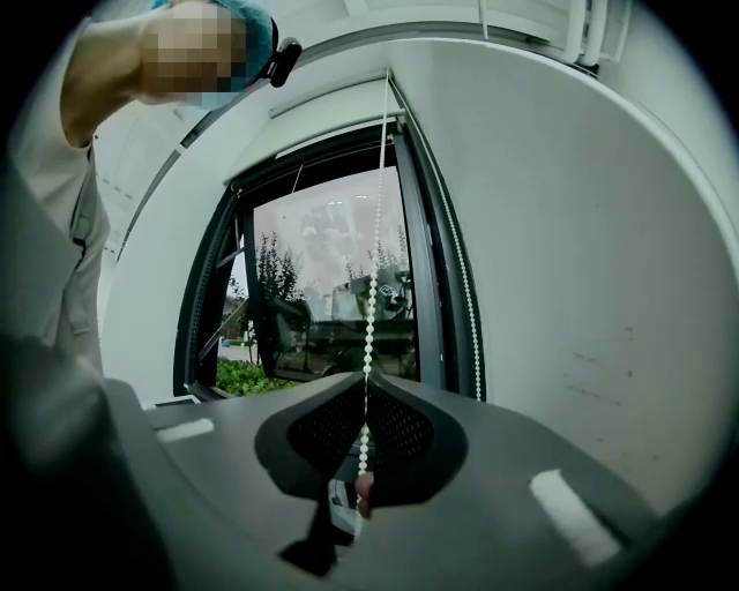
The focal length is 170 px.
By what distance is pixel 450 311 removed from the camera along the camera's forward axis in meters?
0.232

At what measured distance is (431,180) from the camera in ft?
0.946

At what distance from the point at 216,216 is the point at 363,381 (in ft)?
2.494

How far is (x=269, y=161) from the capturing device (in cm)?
48.5

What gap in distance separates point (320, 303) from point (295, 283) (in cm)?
12.4

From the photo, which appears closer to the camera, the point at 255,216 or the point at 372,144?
the point at 372,144

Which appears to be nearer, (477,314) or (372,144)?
(477,314)

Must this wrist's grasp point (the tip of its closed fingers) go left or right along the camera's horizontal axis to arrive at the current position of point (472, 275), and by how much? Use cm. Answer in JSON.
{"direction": "right", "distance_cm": 14.7}

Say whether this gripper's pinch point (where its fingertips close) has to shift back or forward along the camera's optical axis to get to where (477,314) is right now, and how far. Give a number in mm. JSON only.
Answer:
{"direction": "forward", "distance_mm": 99}

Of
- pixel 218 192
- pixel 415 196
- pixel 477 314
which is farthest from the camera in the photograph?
pixel 218 192

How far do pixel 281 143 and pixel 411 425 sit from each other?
2.694ft

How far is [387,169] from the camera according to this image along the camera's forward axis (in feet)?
1.735

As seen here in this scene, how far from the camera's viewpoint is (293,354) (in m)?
0.622

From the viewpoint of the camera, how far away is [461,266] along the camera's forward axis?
22.9 centimetres

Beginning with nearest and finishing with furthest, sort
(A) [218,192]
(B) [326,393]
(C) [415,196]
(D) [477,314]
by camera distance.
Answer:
(B) [326,393] → (D) [477,314] → (C) [415,196] → (A) [218,192]

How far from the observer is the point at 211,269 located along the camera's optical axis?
470 mm

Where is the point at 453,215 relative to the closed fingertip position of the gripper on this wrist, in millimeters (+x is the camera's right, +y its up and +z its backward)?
(141, 178, -149)

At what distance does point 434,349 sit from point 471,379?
6.9 cm

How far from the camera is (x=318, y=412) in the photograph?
0.207 feet

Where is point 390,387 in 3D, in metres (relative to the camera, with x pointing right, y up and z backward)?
(0.011, -0.050, -0.085)

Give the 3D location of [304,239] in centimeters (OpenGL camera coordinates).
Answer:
(-24.2, 19.3, -59.9)

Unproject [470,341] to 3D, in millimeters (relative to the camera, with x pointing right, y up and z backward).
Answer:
(126, -61, -199)

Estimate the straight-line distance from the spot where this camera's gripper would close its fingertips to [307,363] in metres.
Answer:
0.598

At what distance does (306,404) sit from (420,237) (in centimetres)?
30.3

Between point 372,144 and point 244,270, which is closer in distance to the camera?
point 372,144

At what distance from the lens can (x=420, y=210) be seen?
0.318m

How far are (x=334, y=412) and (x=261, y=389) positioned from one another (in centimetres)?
90.2
